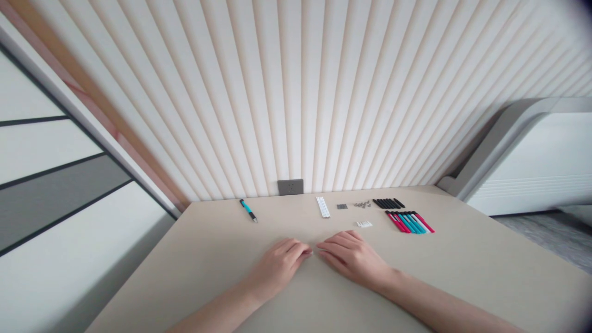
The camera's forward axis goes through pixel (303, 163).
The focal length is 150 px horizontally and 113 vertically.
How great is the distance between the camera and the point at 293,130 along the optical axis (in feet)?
3.22

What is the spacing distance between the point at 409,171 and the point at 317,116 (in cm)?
64.7

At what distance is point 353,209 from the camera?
468mm

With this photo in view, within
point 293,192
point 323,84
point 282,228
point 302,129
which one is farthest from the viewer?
point 302,129

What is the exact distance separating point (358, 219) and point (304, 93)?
85.5cm

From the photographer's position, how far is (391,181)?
1.873 feet

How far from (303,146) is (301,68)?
0.57m

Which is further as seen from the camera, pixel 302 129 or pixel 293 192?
pixel 302 129

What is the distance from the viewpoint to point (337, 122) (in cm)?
94.3

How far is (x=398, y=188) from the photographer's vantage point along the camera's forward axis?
0.58 meters

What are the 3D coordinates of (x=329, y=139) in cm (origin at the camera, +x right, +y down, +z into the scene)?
(18.5, -22.7, 102.9)

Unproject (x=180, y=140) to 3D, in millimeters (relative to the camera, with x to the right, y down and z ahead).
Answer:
(-827, -207, 982)

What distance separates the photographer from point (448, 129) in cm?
43.8

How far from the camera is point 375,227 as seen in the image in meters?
0.40

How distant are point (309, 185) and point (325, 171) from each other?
23.0cm

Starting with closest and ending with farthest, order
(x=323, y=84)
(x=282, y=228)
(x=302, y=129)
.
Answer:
(x=282, y=228) → (x=323, y=84) → (x=302, y=129)

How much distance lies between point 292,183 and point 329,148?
2.189ft

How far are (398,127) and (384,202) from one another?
1.054 ft

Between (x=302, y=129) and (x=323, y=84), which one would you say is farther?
(x=302, y=129)

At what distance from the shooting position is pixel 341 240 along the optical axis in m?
0.30

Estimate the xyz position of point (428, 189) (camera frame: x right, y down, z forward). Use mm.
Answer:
(503, 138, 587)

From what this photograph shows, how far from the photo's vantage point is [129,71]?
745mm
